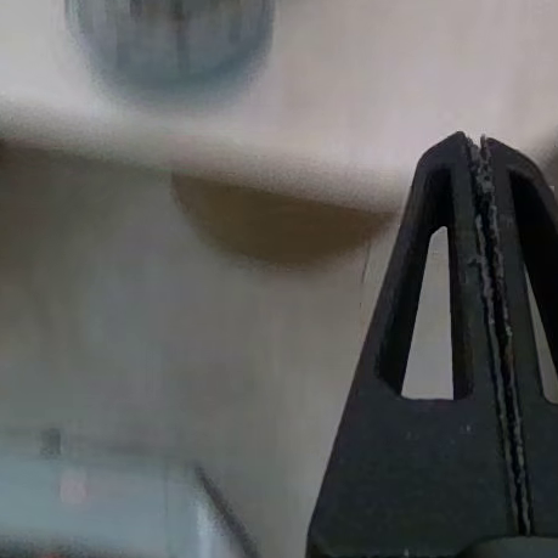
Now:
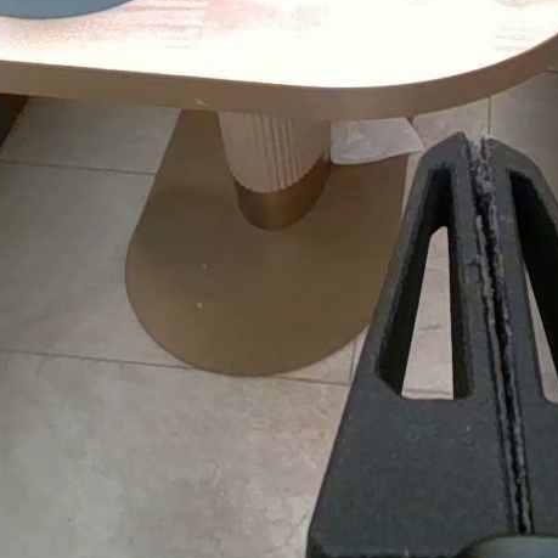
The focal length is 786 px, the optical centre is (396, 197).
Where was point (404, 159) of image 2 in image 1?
hidden
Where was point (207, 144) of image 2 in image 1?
hidden
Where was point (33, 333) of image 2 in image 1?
[92, 212]
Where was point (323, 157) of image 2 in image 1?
hidden
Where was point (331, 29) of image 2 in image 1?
[375, 119]
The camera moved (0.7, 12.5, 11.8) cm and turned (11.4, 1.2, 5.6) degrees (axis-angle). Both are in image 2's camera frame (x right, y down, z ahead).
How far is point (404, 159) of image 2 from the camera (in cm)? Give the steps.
In image 1: hidden, so can't triangulate
Estimated depth ≈ 125.5 cm
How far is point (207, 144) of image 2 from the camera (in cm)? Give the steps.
In image 1: hidden, so can't triangulate
Estimated depth ≈ 126.9 cm
